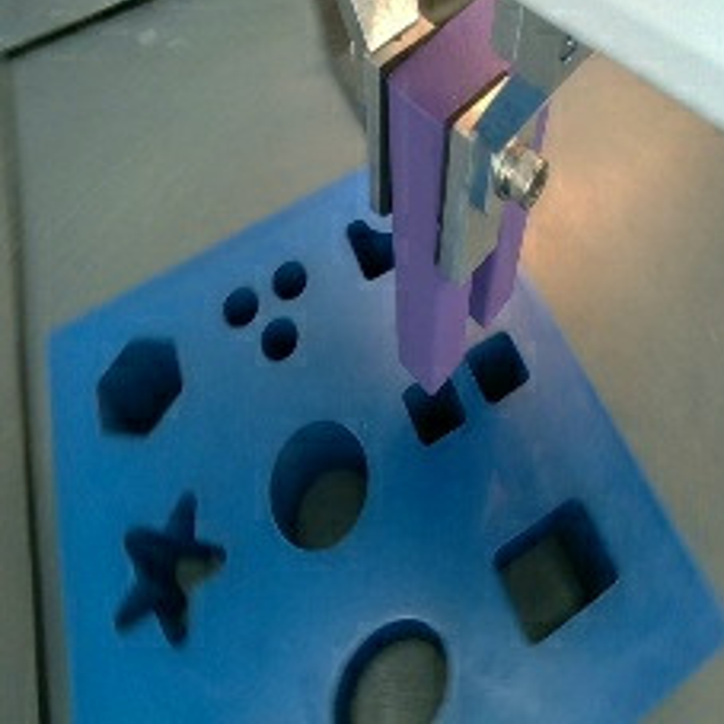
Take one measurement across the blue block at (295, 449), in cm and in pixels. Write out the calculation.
Actual span ≈ 25.4 cm
Edge pixels: (55, 449), (626, 449)
Span in the image = 626 − 55 = 571 px
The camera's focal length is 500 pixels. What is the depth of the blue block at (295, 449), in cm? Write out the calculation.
Distance = focal length × actual span ÷ span in the image = 500 × 25.4 ÷ 571 = 22.2 cm
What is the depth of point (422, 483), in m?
0.211
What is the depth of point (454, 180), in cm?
12.2
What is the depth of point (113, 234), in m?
0.341
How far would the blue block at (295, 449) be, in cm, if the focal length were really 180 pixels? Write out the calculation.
Distance = focal length × actual span ÷ span in the image = 180 × 25.4 ÷ 571 = 8.0 cm
